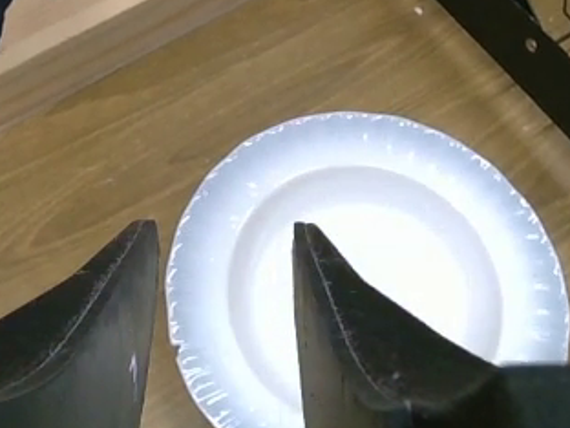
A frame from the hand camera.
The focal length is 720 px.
Operator: Need the camera-distance difference: pixel (391, 112) minus pixel (408, 216). Roughly is fine.
Robot: Around 63 mm, I think.
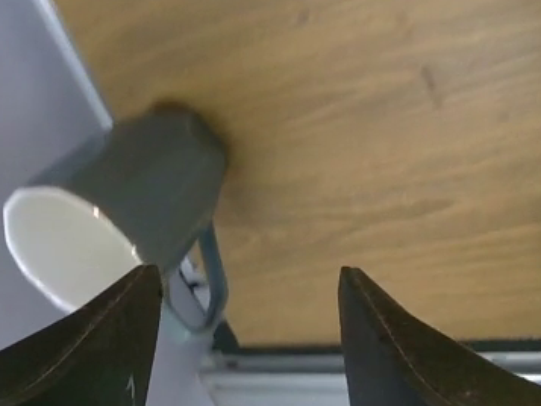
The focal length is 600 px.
Operator: Need the camera-distance difference: pixel (88, 117) minus pixel (55, 178). Roughly is fine.
Robot: Around 119 mm, I think.
